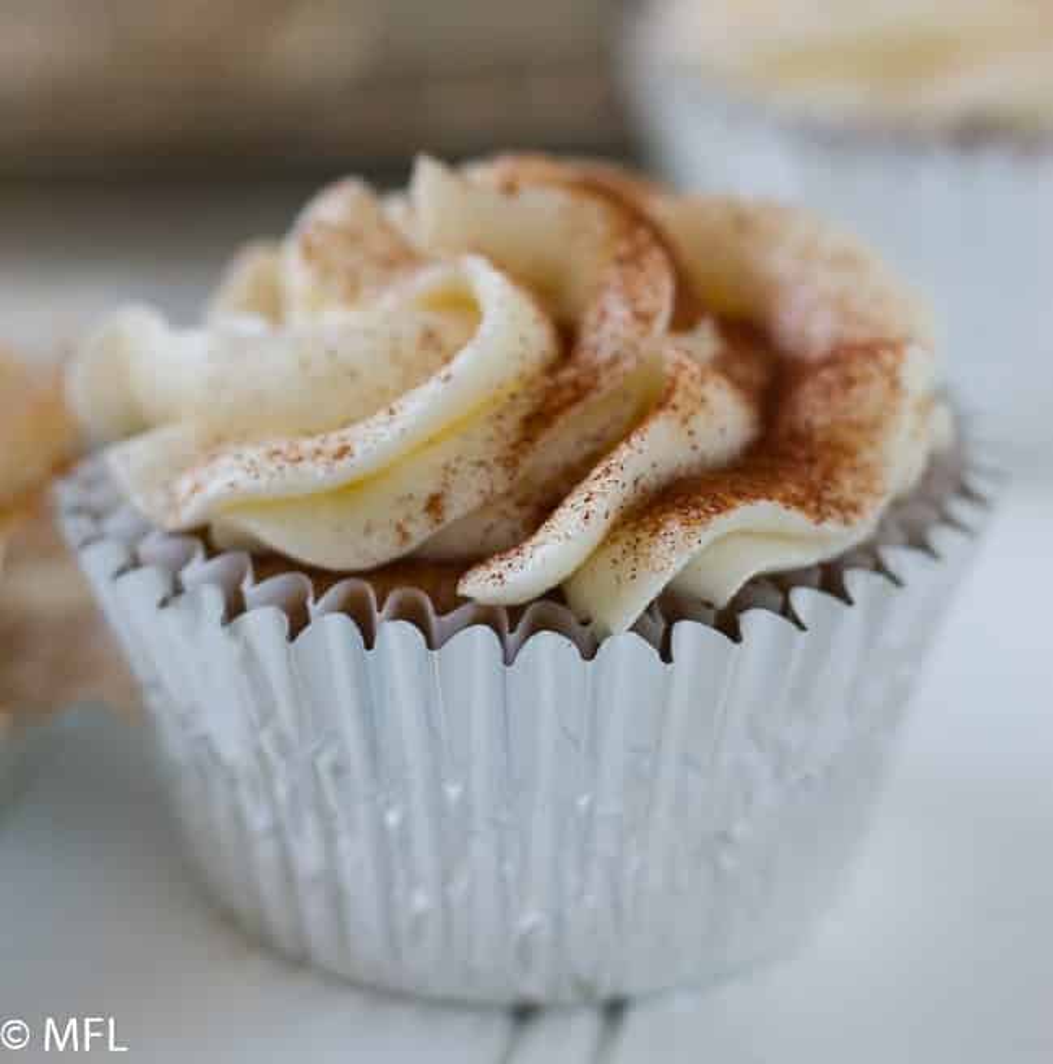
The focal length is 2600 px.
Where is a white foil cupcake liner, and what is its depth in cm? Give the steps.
Position in the image: (513, 764)
Edges: (163, 738), (876, 784)
Size in pixels = sqrt((876 - 163)^2 + (784 - 738)^2) = 714 px
Actual size: about 5.4 cm
Distance from the camera = focal length * actual size / size in pixels = 2600 * 5.4 / 714 = 19.7 cm
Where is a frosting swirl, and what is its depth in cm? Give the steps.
Position in the image: (529, 390)
Edges: (75, 390), (932, 390)
Size in pixels = 932 - 75 = 857 px
Actual size: about 6.6 cm
Distance from the camera = focal length * actual size / size in pixels = 2600 * 6.6 / 857 = 20.0 cm
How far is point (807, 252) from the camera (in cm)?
21.7
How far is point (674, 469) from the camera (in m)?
0.194
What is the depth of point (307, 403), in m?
0.201
